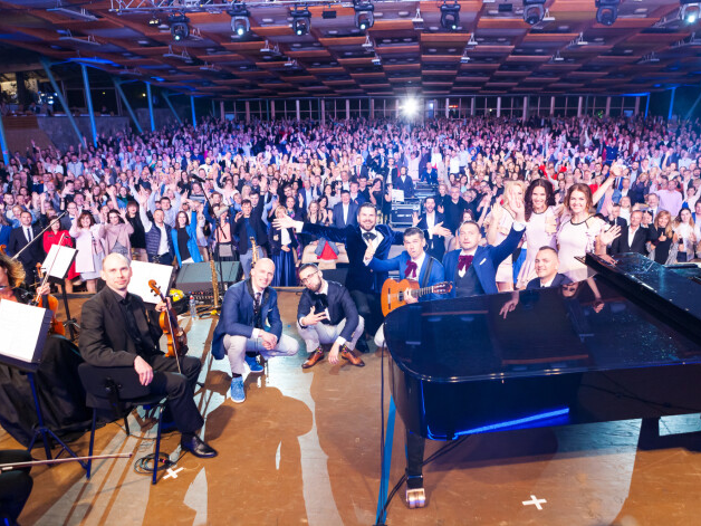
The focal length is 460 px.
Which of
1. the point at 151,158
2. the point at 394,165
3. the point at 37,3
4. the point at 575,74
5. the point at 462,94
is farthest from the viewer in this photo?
the point at 462,94

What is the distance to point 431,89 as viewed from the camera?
1910 centimetres

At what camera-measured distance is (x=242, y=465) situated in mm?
2911

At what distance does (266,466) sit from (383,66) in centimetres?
1261

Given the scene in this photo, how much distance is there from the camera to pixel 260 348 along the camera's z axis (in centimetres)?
382

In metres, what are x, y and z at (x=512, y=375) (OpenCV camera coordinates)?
(0.80, 0.56, 2.27)

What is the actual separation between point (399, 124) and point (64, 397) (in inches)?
696

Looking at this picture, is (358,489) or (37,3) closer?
(358,489)

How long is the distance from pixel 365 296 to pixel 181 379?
2.11 m

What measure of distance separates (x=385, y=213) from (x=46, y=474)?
6.29m

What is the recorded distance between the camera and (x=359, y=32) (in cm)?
974

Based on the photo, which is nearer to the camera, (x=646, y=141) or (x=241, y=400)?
(x=241, y=400)

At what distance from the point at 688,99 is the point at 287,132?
52.5ft

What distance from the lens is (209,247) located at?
5859 mm

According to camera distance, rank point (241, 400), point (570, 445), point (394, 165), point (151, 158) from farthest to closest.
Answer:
point (151, 158) > point (394, 165) > point (241, 400) > point (570, 445)

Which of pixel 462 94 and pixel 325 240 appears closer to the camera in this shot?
pixel 325 240

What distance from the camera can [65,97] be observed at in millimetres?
17645

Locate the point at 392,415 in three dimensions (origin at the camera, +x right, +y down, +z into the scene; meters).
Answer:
(0.31, 1.12, 3.36)

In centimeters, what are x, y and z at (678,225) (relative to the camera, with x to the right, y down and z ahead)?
(418, -48, 588)

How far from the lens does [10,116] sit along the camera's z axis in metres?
12.8

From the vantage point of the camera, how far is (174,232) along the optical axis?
635 centimetres

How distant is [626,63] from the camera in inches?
499

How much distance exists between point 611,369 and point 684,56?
13.3m
